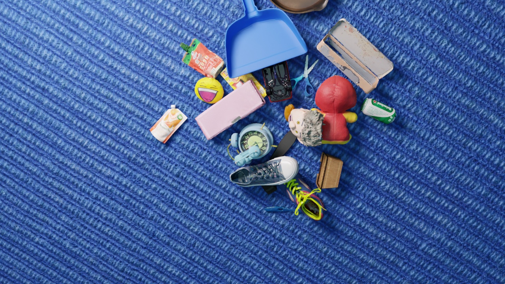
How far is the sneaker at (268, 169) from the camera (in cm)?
116.1
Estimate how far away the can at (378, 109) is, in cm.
112.0
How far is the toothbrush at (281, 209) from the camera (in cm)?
124.9
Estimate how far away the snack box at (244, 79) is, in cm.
116.1
